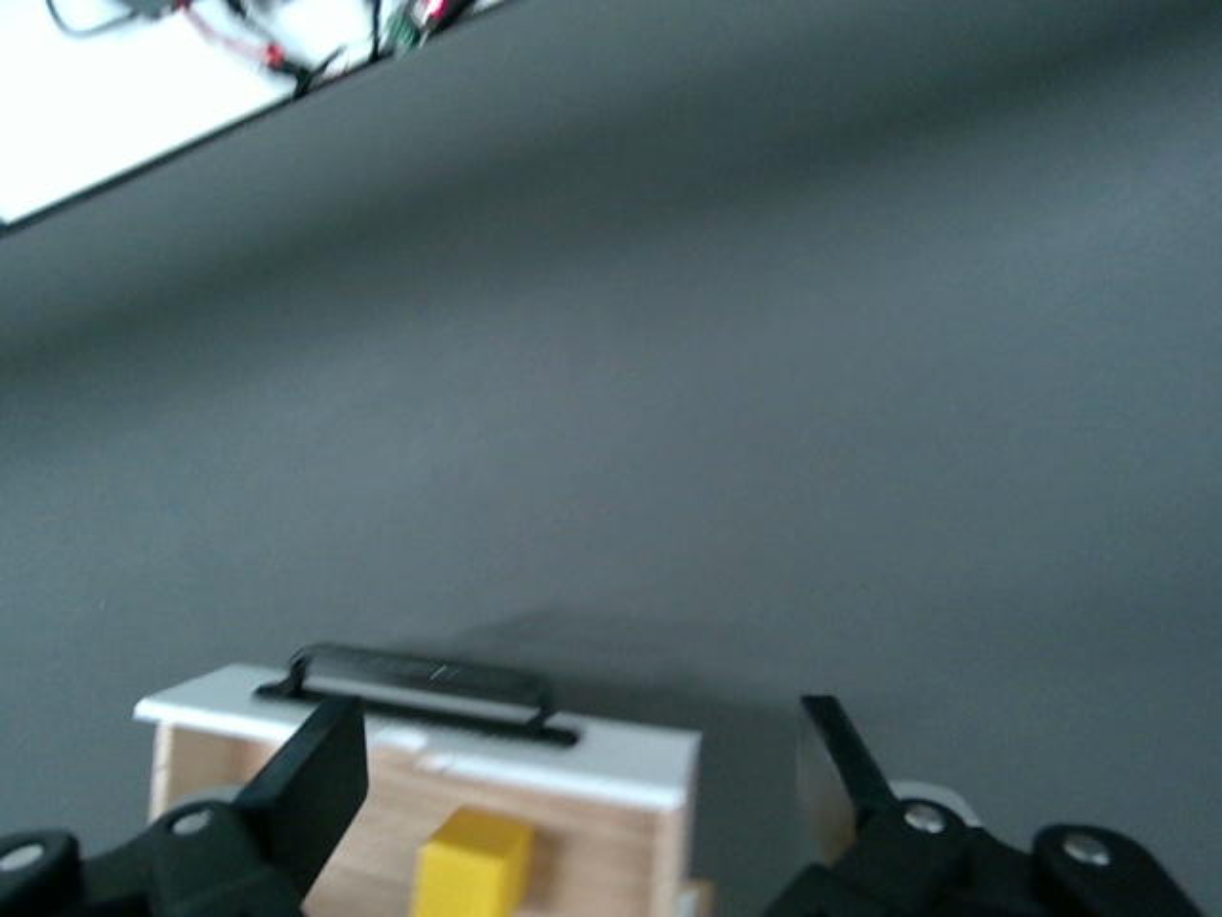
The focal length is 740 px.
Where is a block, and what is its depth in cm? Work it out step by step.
Location: (472, 864)
Edges: (418, 858), (526, 872)
Size in the image = √((526 − 418)² + (872 − 858)²) = 109 px
True size ≈ 6.4 cm
Distance from the camera = focal length × true size / size in the image = 740 × 6.4 / 109 = 43.4 cm
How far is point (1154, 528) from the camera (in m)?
0.481
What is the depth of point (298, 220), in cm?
58.4
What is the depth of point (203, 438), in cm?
60.9
